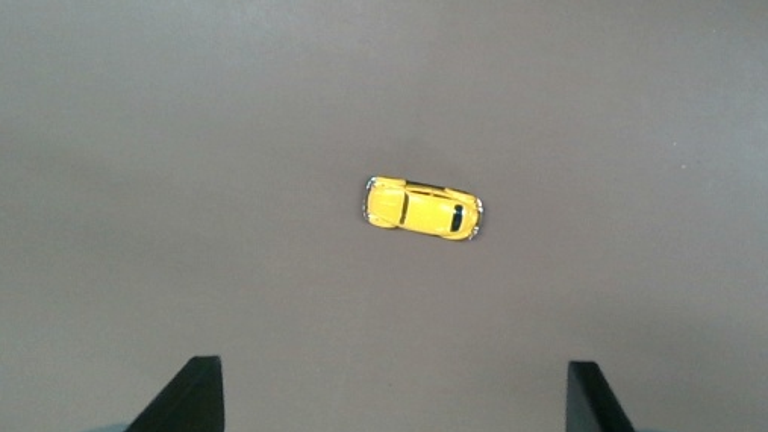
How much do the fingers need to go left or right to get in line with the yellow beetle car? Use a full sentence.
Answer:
Lining my fingers up with the yellow beetle car takes a sideways move of 2.5 cm to the left.
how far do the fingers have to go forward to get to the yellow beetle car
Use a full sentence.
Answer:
Along the tool axis, the yellow beetle car sits beyond the tool tip by 38.1 cm.
